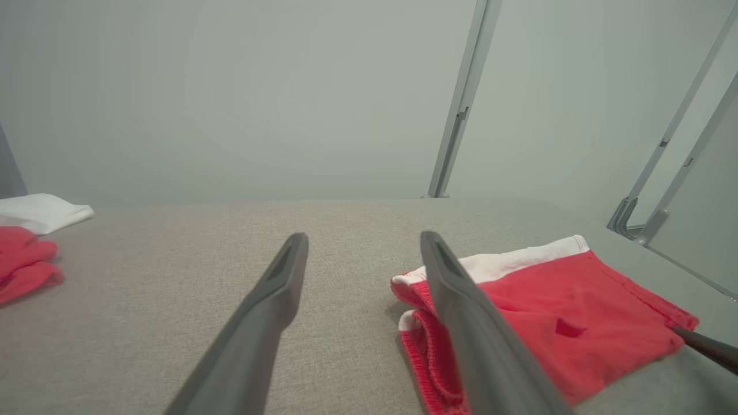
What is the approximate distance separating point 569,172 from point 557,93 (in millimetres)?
334

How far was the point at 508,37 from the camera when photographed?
71.3 cm

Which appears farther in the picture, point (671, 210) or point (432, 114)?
point (671, 210)

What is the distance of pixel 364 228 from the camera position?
0.378 meters

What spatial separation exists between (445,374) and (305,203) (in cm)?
32.0

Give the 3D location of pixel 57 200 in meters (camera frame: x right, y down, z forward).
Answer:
(-0.383, -0.025, 0.333)

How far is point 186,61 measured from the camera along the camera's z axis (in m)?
0.533

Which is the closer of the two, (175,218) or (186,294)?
(186,294)

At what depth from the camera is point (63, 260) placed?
256 millimetres

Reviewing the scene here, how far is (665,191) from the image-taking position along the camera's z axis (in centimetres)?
112.2

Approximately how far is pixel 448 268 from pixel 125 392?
0.212 m

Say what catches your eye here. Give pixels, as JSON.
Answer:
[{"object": "shorts", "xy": [565, 311]}]

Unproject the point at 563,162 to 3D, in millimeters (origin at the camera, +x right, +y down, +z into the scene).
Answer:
(700, -208, 1000)

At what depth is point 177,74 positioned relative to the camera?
53.9 centimetres

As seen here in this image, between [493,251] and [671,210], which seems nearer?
[493,251]

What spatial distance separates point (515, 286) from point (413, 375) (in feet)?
0.486

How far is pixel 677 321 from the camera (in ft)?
0.896

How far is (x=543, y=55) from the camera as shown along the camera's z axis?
76.6cm
